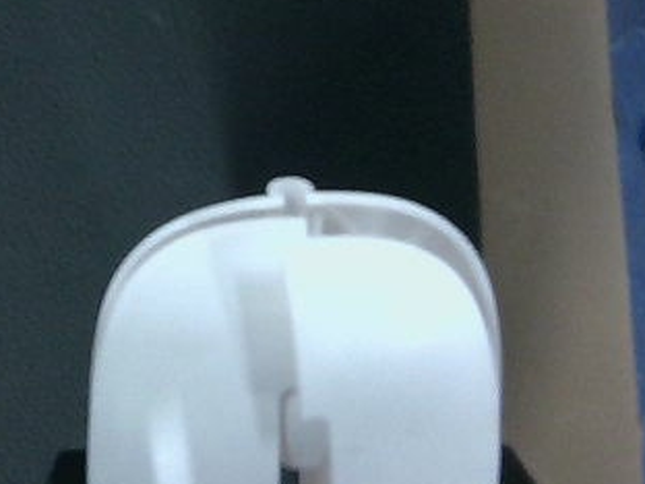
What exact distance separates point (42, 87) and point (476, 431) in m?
0.11

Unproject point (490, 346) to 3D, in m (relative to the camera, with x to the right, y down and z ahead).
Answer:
(0.023, 0.014, 0.137)

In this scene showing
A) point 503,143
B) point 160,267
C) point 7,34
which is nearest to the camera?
point 160,267

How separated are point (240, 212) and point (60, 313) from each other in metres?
0.08

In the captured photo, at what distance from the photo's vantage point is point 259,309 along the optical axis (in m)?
0.13

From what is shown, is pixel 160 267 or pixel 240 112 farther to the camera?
pixel 240 112

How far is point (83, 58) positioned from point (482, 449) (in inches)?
4.16

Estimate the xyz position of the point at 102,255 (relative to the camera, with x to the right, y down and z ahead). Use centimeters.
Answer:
(-4.6, 0.3, 19.8)

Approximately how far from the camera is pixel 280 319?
0.433ft

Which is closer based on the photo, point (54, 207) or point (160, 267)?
point (160, 267)

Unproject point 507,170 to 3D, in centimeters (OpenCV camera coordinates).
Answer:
(3.9, -1.5, 20.7)

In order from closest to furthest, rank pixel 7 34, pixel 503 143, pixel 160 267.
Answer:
pixel 160 267 → pixel 7 34 → pixel 503 143

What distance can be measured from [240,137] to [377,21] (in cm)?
3.6

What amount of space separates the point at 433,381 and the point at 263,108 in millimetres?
80

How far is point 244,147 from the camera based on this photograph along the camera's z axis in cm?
19.6

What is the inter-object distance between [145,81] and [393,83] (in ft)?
0.17

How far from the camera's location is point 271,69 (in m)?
0.19

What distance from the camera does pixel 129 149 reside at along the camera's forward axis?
192 millimetres

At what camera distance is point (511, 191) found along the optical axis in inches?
8.21

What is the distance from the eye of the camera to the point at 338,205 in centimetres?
13.7

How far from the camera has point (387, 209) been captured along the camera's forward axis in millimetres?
138

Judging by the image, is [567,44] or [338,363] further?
[567,44]

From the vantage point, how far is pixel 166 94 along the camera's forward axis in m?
0.19
